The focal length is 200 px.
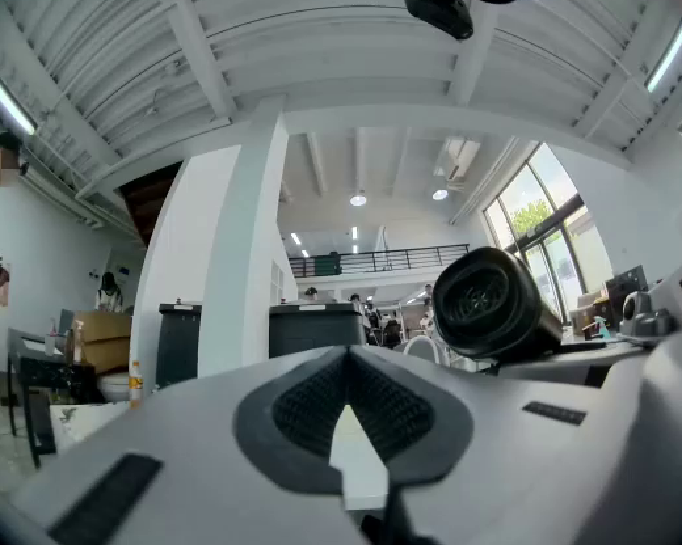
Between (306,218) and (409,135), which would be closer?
(409,135)

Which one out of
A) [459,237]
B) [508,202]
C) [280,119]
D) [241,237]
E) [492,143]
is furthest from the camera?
[459,237]

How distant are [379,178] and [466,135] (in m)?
2.759

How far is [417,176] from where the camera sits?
5432mm

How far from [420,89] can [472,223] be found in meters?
6.580

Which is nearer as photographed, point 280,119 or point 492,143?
point 280,119

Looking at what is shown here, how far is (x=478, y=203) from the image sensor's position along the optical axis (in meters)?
5.604

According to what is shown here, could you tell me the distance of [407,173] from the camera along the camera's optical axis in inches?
210.07

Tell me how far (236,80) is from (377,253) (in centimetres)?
600.7

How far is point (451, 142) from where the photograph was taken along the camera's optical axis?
4005 mm

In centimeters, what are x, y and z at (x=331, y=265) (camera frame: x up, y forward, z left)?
(23.4, 650.3, 32.5)

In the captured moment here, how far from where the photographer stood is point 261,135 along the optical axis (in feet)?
3.321

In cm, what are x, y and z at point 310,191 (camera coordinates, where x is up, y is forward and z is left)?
(265.9, 614.7, 103.2)

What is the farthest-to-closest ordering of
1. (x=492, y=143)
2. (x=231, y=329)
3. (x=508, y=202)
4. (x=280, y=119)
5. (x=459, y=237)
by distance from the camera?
(x=459, y=237) > (x=508, y=202) > (x=492, y=143) > (x=280, y=119) > (x=231, y=329)

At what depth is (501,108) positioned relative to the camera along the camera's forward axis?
1063mm

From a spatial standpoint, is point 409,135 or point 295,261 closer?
point 409,135

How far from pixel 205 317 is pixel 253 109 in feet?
5.111

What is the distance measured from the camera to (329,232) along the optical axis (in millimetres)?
6610

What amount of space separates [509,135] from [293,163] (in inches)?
194.46

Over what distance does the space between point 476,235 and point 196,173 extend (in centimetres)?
770.8

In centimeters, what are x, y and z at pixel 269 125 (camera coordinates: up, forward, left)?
(95.4, 104.4, 47.6)

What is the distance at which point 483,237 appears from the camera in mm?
5912

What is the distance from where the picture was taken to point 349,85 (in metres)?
1.132
